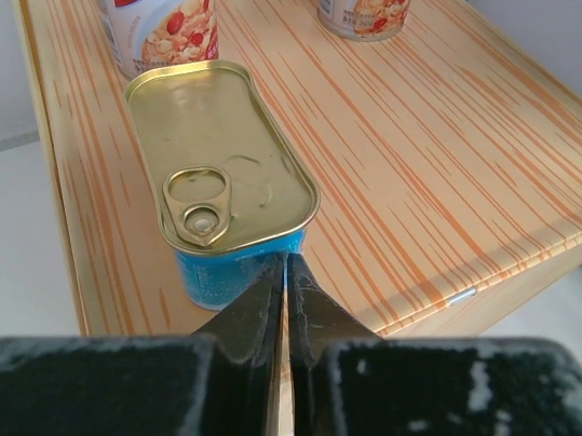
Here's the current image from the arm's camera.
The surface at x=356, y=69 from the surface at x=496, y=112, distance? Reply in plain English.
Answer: The distance is about 9.0 cm.
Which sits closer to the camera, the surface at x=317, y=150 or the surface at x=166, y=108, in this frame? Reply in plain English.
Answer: The surface at x=166, y=108 is closer.
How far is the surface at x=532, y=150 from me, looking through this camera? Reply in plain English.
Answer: Depth: 23.4 cm.
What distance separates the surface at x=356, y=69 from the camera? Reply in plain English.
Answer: About 27.0 cm from the camera.
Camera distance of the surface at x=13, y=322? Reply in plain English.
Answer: The depth is 45.7 cm.
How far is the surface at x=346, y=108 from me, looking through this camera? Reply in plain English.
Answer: Around 24.8 cm.
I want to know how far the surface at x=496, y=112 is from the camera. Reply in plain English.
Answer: Looks like 25.2 cm.
